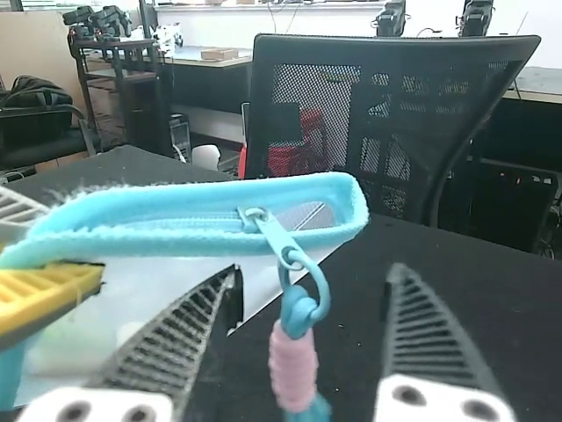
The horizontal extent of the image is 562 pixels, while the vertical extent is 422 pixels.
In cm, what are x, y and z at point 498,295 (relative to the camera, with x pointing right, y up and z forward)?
(19.1, -7.5, 34.1)

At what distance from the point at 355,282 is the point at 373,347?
7.1cm

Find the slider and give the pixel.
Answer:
(294, 303)

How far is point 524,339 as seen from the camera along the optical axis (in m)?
0.301

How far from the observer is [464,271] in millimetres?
370

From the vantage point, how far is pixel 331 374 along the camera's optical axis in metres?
0.279

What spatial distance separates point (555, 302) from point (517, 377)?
0.097m

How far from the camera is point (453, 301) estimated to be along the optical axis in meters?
0.337

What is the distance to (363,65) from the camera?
60.2 cm

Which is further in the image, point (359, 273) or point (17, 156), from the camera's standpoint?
point (17, 156)

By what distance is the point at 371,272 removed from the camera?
371mm

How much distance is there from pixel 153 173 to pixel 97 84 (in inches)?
74.18

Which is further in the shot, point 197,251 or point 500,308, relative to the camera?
point 500,308

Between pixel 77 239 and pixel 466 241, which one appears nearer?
pixel 77 239

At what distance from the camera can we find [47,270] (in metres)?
0.110

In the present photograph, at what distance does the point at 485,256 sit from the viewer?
1.272 ft

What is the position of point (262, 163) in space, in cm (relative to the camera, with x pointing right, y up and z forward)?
(-2.1, 8.1, 71.4)

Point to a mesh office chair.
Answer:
[386,123]

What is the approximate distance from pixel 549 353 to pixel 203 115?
2.377 metres
